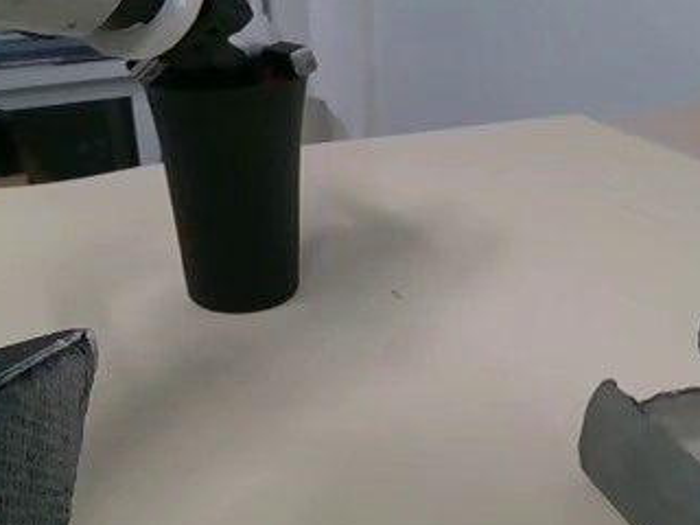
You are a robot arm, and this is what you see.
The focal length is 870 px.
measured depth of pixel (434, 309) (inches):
17.0
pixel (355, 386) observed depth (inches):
14.4
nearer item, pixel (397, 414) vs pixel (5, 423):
pixel (5, 423)
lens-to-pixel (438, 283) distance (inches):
18.0
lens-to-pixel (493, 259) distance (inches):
19.0
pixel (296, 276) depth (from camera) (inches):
17.7
